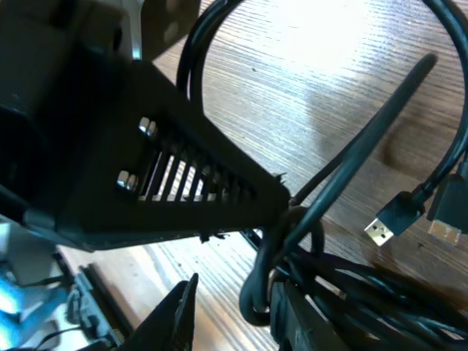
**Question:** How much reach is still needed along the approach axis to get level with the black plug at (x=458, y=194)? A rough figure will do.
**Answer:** 4 centimetres in the pointing direction.

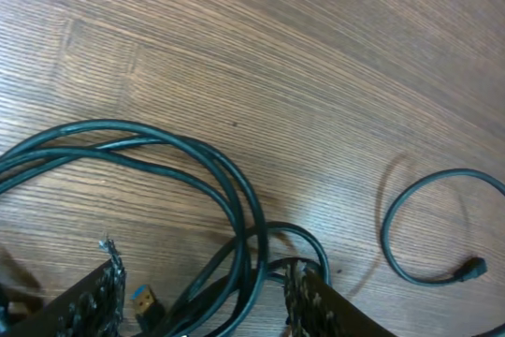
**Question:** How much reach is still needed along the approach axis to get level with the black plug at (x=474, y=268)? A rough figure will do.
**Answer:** 16 centimetres in the pointing direction.

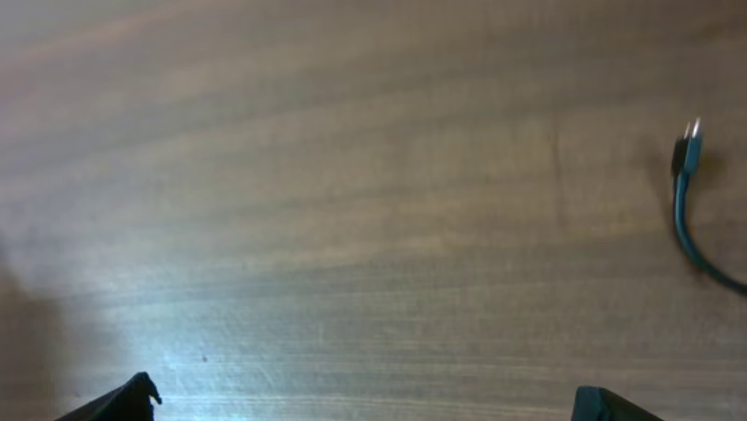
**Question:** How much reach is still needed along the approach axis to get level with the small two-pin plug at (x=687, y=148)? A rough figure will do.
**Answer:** 17 centimetres in the pointing direction.

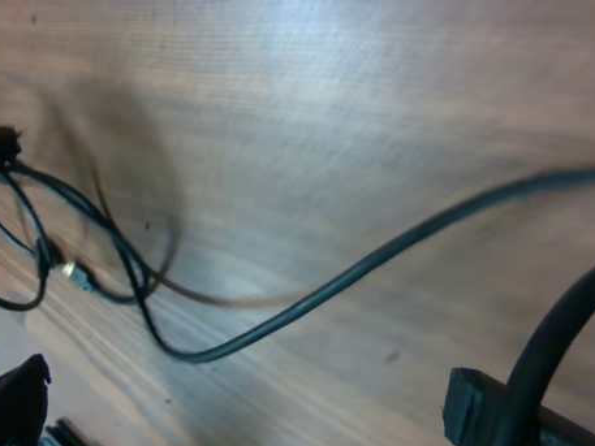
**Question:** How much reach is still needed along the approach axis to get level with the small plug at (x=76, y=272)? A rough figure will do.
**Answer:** 23 centimetres in the pointing direction.

